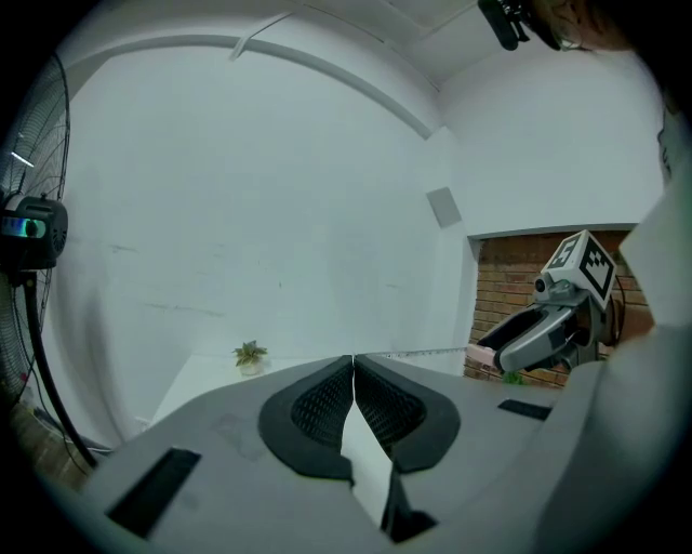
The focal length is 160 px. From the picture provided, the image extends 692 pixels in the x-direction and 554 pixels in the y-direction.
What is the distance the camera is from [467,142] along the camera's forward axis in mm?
756

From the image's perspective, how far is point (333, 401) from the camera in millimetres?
75

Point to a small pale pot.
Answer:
(250, 368)

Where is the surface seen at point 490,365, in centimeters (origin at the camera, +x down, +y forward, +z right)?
(9.3, 12.6, 14.7)

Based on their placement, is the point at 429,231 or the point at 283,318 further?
the point at 429,231

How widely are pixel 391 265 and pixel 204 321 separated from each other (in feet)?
2.346

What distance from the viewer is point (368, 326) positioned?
652mm

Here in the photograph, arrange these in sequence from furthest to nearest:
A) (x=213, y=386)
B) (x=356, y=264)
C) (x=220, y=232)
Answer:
(x=356, y=264) → (x=220, y=232) → (x=213, y=386)

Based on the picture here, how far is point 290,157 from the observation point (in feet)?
1.545

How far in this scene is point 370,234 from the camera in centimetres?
64.4

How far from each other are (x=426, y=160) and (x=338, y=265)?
90.1 centimetres

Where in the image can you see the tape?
(416, 354)

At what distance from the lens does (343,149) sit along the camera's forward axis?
1.857ft

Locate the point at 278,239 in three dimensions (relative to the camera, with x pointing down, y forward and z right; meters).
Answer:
(-0.115, 0.477, -0.220)

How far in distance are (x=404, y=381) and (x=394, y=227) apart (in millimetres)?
719

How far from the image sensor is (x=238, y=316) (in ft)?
1.393

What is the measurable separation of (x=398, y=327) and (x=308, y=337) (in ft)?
1.405

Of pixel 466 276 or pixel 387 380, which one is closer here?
pixel 387 380

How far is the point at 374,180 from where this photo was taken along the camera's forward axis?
649 millimetres
